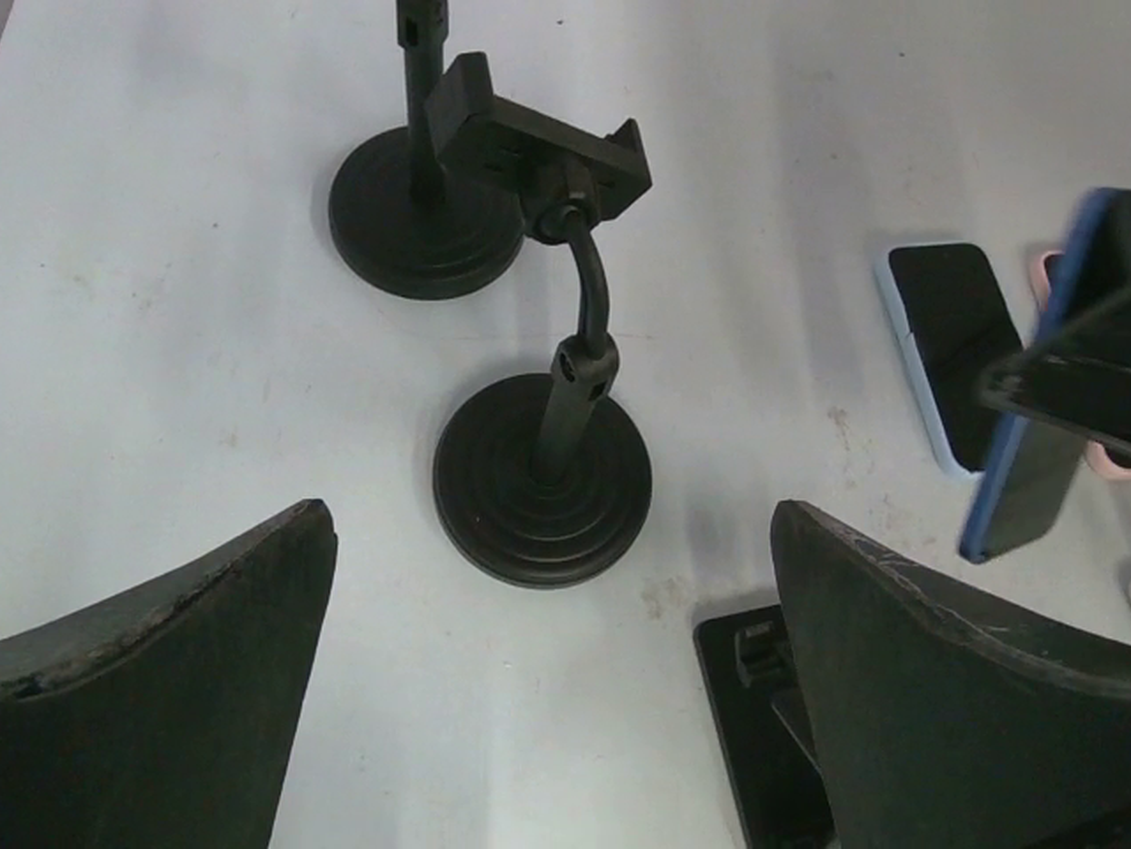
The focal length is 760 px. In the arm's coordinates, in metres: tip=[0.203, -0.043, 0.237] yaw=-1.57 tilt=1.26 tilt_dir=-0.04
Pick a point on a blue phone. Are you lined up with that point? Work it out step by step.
Blue phone: at (1123, 221)
Going straight down, the gripper lands at: (494, 640)
Gap right in the image ≈ 0.196 m
Gap up in the image ≈ 0.116 m
Image right, in the arm's axes = (cos(yaw), sin(yaw)) = (cos(-1.57), sin(-1.57)) = (0.001, -1.000)
Image up, in the arm's axes = (-sin(yaw), cos(yaw)) = (1.000, 0.001)
Move = gap right × image right + gap up × image up = 0.196 × (0.001, -1.000) + 0.116 × (1.000, 0.001) = (0.116, -0.196) m
Target = tip + move = (0.203, -0.043) + (0.116, -0.196) = (0.319, -0.239) m
Length of the move = √(0.116² + (-0.196)²) = 0.228 m
Lined up (within 0.02 m)? 0.228 ≥ 0.02, so no
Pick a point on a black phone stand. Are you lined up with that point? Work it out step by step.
Black phone stand: at (539, 458)
Going straight down, the gripper lands at: (494, 640)
Gap right in the image ≈ 0.016 m
Gap up in the image ≈ 0.075 m
Image right, in the arm's axes = (cos(yaw), sin(yaw)) = (cos(-1.57), sin(-1.57)) = (0.001, -1.000)
Image up, in the arm's axes = (-sin(yaw), cos(yaw)) = (1.000, 0.001)
Move = gap right × image right + gap up × image up = 0.016 × (0.001, -1.000) + 0.075 × (1.000, 0.001) = (0.075, -0.016) m
Target = tip + move = (0.203, -0.043) + (0.075, -0.016) = (0.278, -0.059) m
Length of the move = √(0.075² + (-0.016)²) = 0.077 m
Lined up (within 0.02 m)? 0.077 ≥ 0.02, so no
